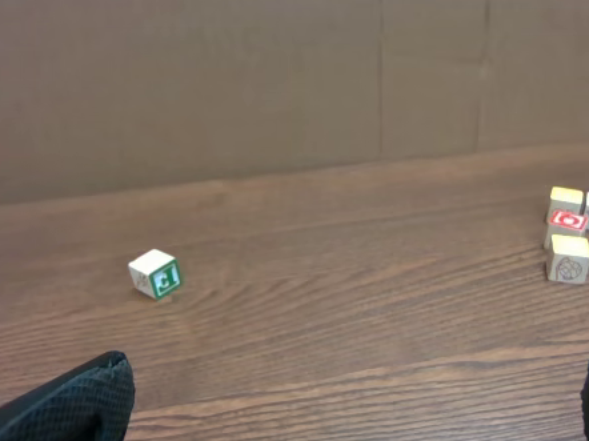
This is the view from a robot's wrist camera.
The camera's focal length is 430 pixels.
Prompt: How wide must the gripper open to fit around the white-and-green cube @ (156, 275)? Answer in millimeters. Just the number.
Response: 41

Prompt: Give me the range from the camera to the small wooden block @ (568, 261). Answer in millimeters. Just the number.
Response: 364

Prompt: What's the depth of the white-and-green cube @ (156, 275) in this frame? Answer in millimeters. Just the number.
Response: 370

